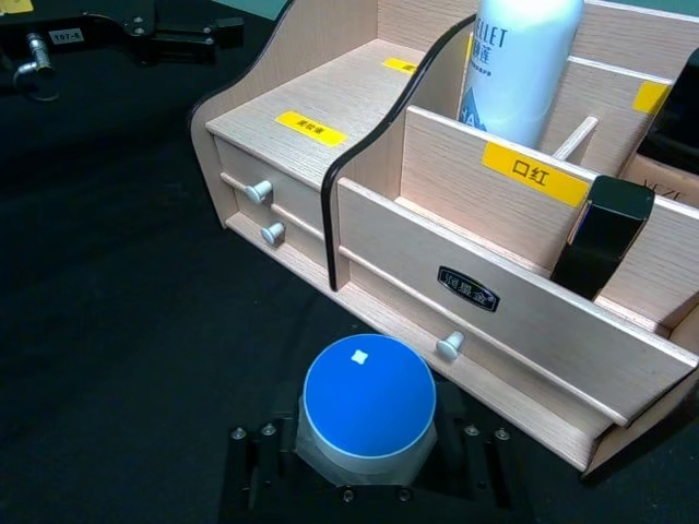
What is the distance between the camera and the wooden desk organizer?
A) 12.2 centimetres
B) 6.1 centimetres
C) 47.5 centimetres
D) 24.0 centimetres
D
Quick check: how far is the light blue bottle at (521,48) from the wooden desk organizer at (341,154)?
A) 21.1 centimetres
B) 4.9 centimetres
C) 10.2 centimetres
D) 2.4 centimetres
C
